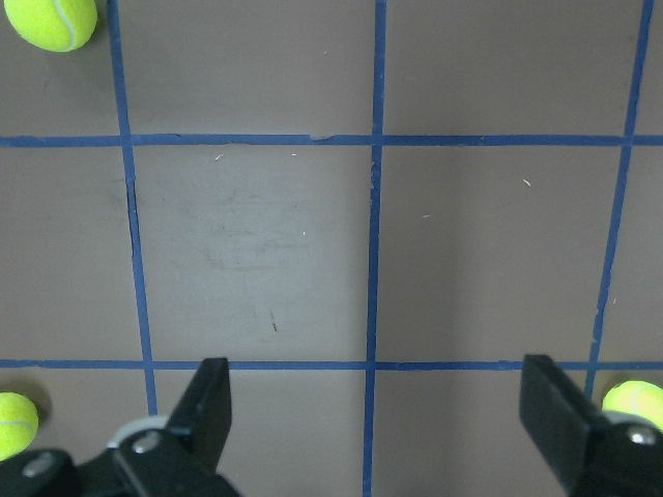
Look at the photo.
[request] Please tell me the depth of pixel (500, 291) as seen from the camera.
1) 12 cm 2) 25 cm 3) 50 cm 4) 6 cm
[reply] 3
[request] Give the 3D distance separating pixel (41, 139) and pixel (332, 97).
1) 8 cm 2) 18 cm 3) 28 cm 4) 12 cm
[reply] 3
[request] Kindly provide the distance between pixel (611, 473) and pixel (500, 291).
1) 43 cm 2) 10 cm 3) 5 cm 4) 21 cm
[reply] 1
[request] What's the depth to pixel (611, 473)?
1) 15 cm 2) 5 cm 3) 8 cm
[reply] 3
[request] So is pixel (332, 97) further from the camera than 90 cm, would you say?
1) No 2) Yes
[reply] 1
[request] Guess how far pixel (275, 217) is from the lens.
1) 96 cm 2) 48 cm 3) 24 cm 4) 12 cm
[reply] 2
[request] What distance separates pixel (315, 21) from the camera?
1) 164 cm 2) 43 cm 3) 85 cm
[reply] 2
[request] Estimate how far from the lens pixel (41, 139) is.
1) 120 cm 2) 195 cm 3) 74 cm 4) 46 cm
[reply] 4
